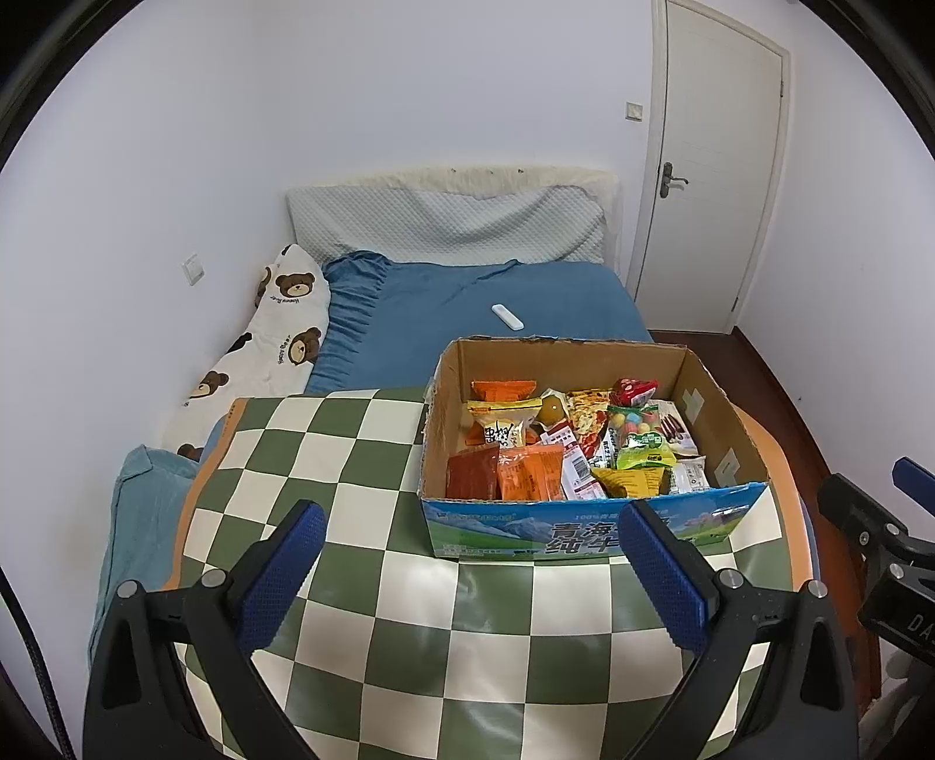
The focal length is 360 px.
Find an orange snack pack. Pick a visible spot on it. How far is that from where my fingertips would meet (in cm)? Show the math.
Where the fingertips would meet: pixel (468, 489), depth: about 13.1 cm
Orange snack pack: pixel (527, 470), depth: about 35.8 cm
Forward = object depth - fingertip depth = 35.8 - 13.1 = 22.7 cm
Right of the fingertips: about 6.0 cm
Down from the fingertips: about 4.2 cm
Straight-line distance = sqrt(forward^2 + right^2 + down^2) = sqrt(22.7^2 + 6.0^2 + 4.2^2) = 23.9 cm
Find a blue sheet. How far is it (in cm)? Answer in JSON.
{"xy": [394, 317], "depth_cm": 128.0}
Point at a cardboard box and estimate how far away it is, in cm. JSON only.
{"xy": [462, 529], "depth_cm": 28.9}
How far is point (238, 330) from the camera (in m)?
1.14
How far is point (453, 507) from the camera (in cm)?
26.7
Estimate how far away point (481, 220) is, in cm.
144.1
